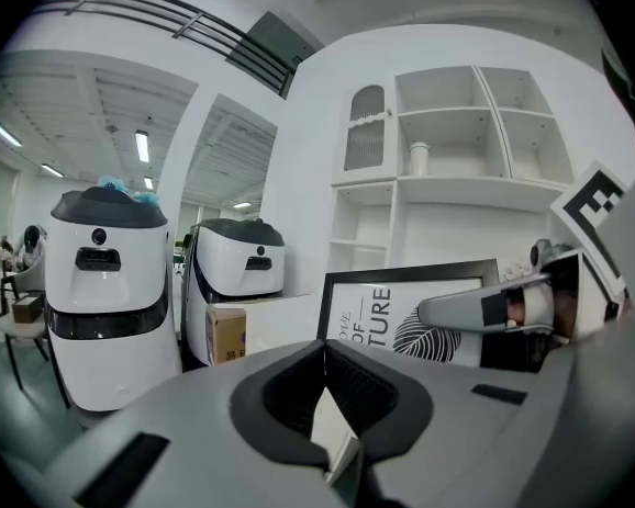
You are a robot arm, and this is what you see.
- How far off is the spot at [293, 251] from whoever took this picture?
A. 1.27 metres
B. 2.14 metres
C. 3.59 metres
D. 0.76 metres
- A
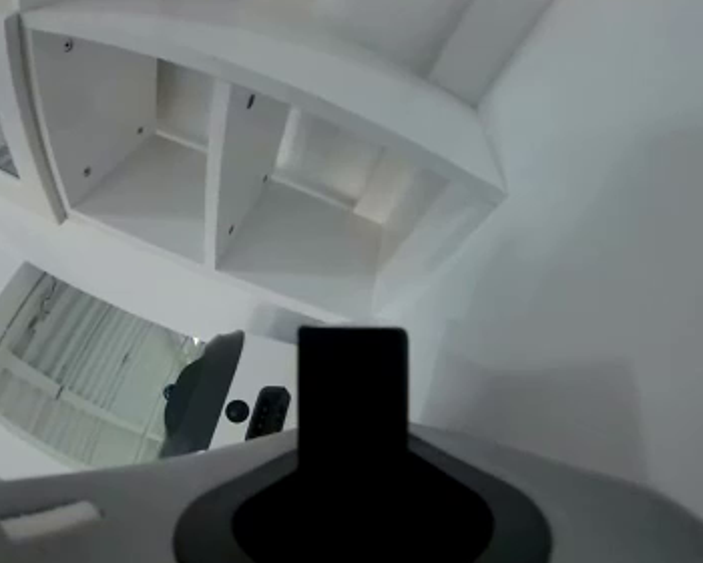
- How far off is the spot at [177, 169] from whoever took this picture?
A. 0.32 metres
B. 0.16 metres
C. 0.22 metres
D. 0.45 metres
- D
